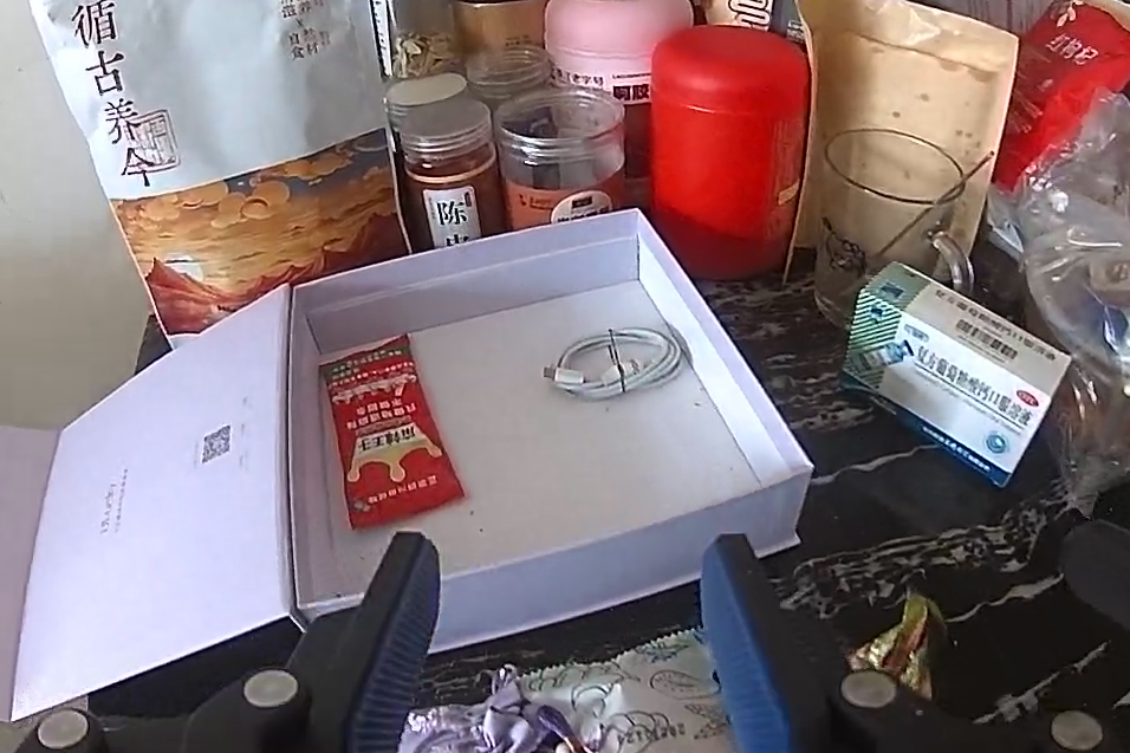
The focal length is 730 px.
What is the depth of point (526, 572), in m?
0.28
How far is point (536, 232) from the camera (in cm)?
44.6
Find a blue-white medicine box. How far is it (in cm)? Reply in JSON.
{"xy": [955, 377], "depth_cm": 34.0}
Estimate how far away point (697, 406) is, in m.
0.40
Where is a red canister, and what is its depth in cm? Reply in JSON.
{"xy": [731, 147], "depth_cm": 41.8}
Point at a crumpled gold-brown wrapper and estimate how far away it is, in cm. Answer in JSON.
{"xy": [902, 631], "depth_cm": 21.8}
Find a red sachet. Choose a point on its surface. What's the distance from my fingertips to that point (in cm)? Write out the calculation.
Where the fingertips would meet: pixel (569, 540), depth: about 13.1 cm
Red sachet: pixel (394, 424), depth: about 39.2 cm
Forward = object depth - fingertip depth = 39.2 - 13.1 = 26.1 cm
Right of the fingertips: about -9.7 cm
Down from the fingertips: about 0.6 cm
Distance = sqrt(forward^2 + right^2 + down^2) = sqrt(26.1^2 + (-9.7)^2 + 0.6^2) = 27.9 cm
